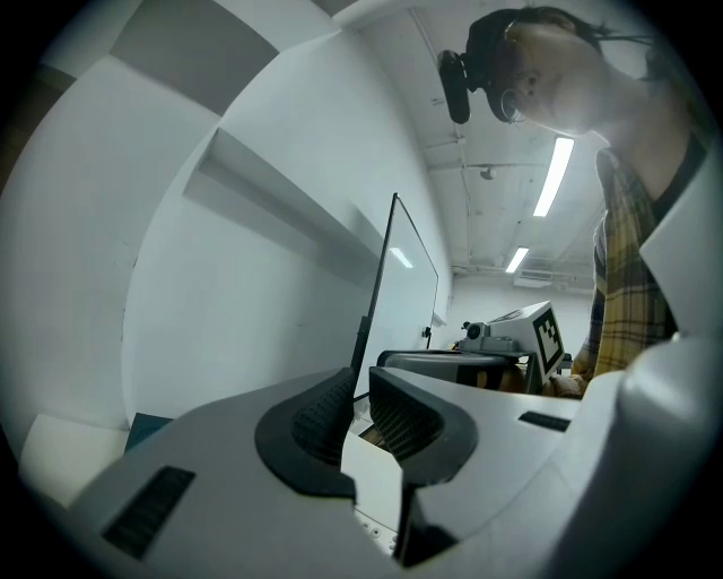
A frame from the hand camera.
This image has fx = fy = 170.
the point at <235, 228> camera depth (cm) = 46.2
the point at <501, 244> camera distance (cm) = 274.5
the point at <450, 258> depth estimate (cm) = 364.4
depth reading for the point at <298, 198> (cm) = 52.9
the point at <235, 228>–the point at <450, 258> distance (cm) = 405.2
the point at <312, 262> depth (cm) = 73.7
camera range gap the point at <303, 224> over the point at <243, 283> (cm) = 16.5
